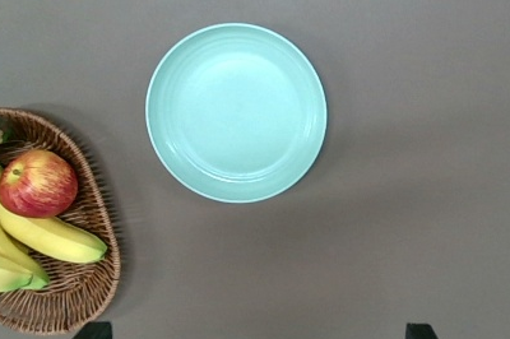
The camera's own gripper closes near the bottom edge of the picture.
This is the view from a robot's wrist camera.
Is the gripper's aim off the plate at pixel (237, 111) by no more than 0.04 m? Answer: No.
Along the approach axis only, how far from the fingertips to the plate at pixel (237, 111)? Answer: Looks like 40.0 cm.
